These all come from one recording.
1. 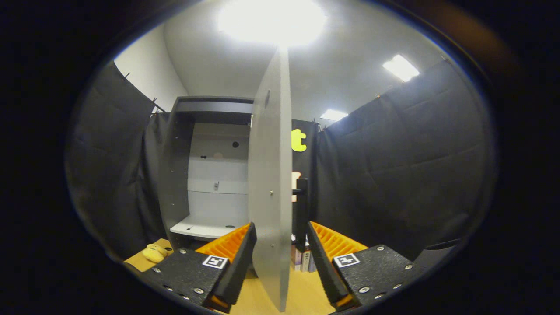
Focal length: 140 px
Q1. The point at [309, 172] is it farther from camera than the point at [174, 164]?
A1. yes

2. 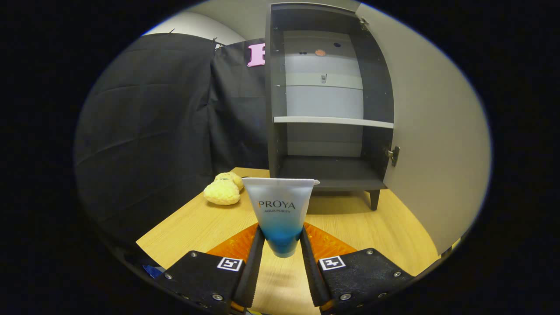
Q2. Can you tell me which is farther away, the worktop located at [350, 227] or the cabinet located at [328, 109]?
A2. the cabinet

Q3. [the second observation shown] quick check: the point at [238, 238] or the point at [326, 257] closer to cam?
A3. the point at [326, 257]

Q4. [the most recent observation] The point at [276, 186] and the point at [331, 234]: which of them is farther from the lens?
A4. the point at [331, 234]

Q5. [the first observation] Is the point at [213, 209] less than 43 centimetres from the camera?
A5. no

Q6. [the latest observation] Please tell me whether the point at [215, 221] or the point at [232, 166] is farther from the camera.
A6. the point at [232, 166]

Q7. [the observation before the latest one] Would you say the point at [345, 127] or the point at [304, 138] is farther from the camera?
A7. the point at [304, 138]

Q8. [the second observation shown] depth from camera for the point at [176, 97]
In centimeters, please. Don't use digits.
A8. sixty-three centimetres

